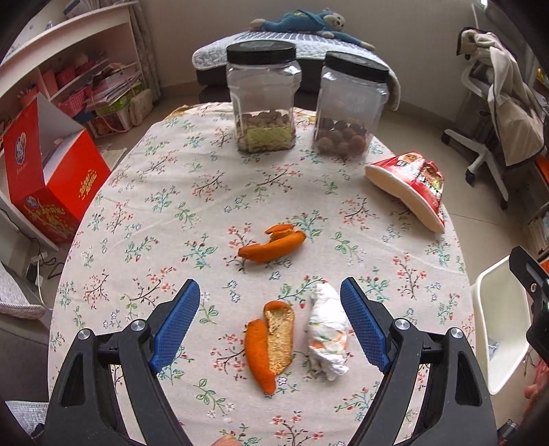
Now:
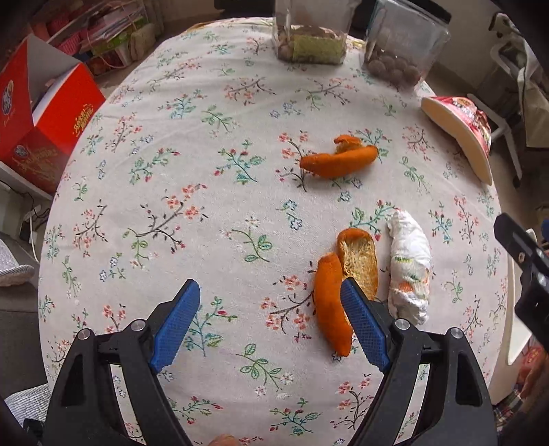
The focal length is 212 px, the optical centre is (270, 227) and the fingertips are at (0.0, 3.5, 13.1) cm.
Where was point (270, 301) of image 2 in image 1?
[216, 351]
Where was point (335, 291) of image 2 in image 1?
[261, 346]
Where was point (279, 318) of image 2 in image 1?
[222, 363]
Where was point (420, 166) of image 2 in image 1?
[354, 237]
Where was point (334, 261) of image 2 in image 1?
[258, 325]
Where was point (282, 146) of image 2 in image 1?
[230, 238]
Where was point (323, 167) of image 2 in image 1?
[254, 255]
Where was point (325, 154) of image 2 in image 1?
[256, 245]
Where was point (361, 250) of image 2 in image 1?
[283, 317]
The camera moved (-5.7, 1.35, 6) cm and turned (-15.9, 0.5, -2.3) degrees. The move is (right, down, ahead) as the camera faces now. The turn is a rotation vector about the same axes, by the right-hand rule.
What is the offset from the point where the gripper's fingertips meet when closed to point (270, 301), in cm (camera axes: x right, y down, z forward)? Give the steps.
Same point in image 1: (216, 351)
Lens distortion: too large to triangulate
Depth by eye ~ 13.9 cm
Right of the camera ~ 0.0 cm
Down from the camera ~ 5.1 cm
From the fingertips = (right, down, depth) - fingertips = (0.0, 5.1, 13.9) - (0.0, 3.5, 13.1) = (0.0, 1.6, 0.8) cm
Would the fingertips close on that exact spot? maybe
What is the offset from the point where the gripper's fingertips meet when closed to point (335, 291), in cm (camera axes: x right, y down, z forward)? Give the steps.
Same point in image 1: (261, 346)
Lens distortion: too large to triangulate
Depth by eye ~ 12.8 cm
Right of the camera ~ 4.2 cm
Down from the camera ~ 4.2 cm
From the fingertips = (right, down, depth) - fingertips = (4.2, 4.2, 12.8) - (0.0, 3.5, 13.1) = (4.2, 0.7, -0.3) cm
Would the fingertips close on that exact spot? maybe
